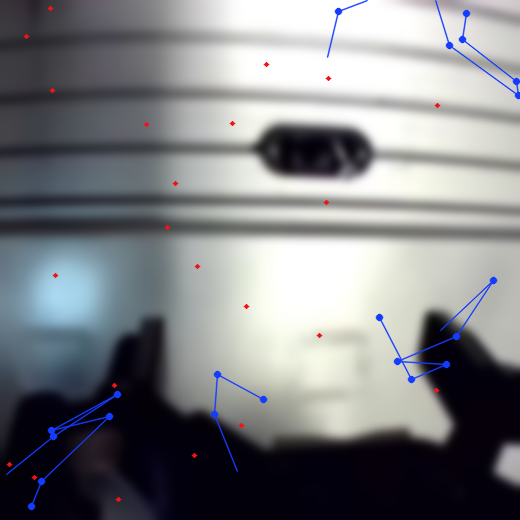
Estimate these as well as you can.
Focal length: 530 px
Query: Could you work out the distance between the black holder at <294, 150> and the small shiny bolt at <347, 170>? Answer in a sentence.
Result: Between the black holder at <294, 150> and the small shiny bolt at <347, 170>, the distance is 0.053 meters.
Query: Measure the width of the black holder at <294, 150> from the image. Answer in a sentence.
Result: The black holder at <294, 150> is roughly 0.045 meters across.
